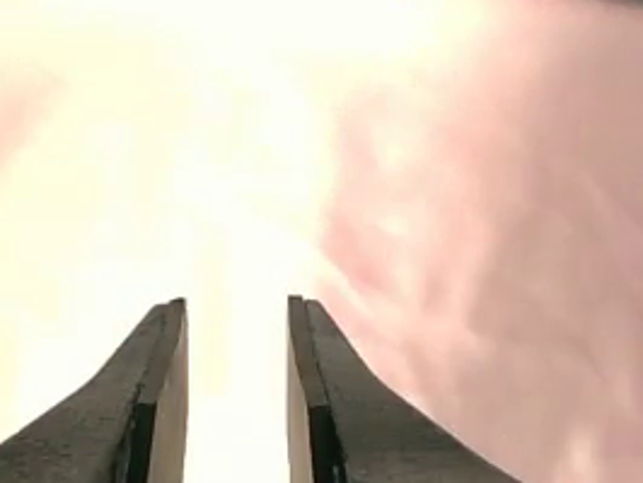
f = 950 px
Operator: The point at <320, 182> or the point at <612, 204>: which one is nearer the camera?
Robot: The point at <320, 182>.
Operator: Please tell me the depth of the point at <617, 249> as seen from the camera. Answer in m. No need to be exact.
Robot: 0.40 m.
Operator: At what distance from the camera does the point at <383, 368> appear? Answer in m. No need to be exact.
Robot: 0.33 m.
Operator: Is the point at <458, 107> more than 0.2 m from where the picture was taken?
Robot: Yes.
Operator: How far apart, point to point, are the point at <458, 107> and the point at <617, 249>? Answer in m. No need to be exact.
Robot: 0.12 m.
